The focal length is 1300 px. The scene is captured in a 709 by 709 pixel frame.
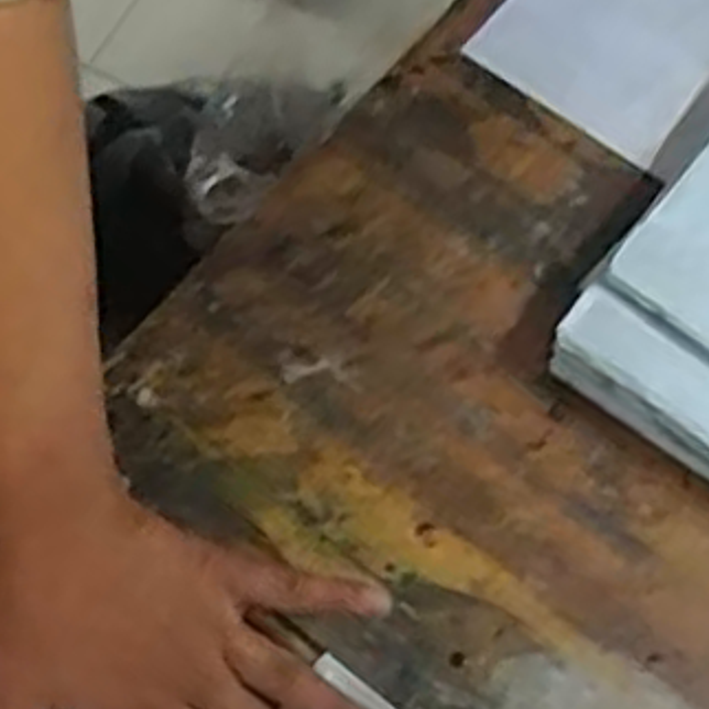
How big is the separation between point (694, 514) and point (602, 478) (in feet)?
0.15

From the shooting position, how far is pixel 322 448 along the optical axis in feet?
2.06

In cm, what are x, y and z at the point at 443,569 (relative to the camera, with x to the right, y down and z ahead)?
(4.1, 10.0, 61.0)

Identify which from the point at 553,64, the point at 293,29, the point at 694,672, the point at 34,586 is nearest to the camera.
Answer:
the point at 34,586

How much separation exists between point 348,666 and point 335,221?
22.3cm

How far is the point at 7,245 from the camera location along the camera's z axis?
44.6 cm

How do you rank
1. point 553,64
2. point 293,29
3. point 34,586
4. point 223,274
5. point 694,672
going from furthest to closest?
point 293,29 > point 553,64 > point 223,274 > point 694,672 > point 34,586

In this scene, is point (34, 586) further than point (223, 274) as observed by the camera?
No

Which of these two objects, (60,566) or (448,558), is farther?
(448,558)

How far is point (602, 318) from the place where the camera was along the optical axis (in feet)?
2.06

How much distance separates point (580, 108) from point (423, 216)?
11.8cm

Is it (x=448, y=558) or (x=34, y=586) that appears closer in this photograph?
(x=34, y=586)

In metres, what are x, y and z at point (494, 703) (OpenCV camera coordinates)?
(0.062, 0.155, 0.589)

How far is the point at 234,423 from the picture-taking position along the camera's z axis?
62.9 cm

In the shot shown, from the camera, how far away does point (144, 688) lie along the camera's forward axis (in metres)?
0.51

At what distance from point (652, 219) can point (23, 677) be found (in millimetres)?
370

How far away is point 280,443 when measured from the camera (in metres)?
0.63

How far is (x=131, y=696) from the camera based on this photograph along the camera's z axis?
0.51 meters

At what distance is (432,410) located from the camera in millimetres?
636

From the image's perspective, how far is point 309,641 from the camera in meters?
0.59

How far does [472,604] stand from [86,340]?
0.23m

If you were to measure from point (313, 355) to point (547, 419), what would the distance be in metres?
0.12

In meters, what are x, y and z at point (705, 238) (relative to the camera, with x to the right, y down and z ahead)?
(0.172, -0.057, 0.650)
